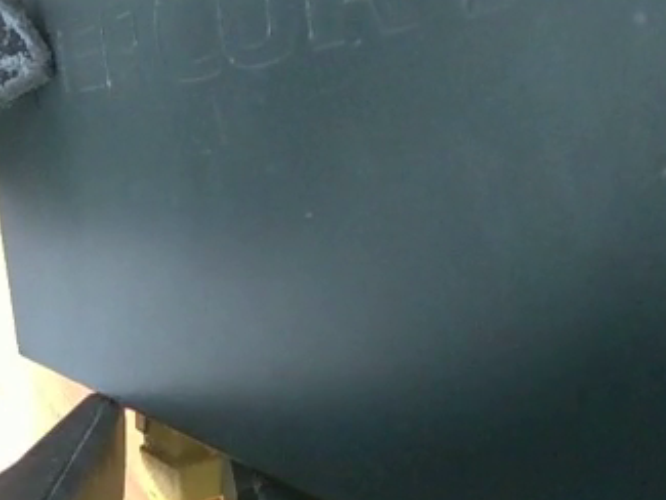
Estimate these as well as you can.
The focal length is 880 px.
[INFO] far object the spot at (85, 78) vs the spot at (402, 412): The spot at (85, 78)
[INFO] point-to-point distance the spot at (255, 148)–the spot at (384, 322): 1 in
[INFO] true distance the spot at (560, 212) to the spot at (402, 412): 1 in
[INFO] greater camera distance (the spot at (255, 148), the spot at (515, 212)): The spot at (255, 148)
